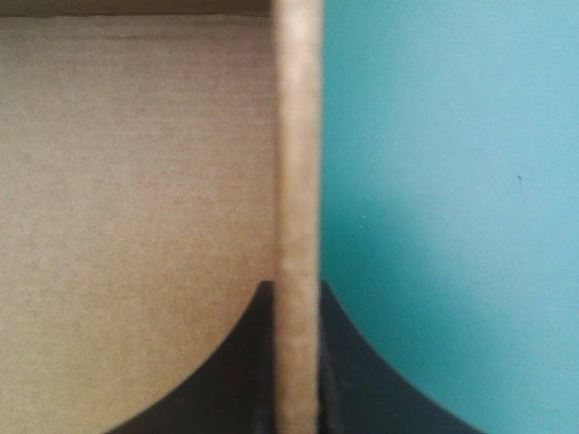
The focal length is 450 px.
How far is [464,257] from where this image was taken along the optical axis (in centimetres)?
26.9

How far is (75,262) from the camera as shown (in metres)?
0.163

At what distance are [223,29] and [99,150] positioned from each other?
0.198ft

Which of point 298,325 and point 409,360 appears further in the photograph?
point 409,360

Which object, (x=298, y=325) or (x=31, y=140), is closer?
(x=298, y=325)

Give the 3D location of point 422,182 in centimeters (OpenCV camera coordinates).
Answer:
(8.5, -0.9, 28.6)

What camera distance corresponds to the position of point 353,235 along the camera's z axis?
0.293 metres

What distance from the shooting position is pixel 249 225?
0.517ft

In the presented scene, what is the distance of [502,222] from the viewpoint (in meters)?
0.266

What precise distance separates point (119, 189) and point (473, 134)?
217 mm

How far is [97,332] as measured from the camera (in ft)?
0.544

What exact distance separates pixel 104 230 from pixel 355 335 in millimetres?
108

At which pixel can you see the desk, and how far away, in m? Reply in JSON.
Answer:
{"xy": [452, 180], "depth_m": 0.280}

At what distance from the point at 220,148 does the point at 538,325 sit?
20.7 cm

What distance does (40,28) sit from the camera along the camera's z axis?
0.511ft

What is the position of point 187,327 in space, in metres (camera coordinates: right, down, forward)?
(-0.037, 0.048, 0.165)

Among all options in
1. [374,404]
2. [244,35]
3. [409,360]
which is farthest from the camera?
[409,360]

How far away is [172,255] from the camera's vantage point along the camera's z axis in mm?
161
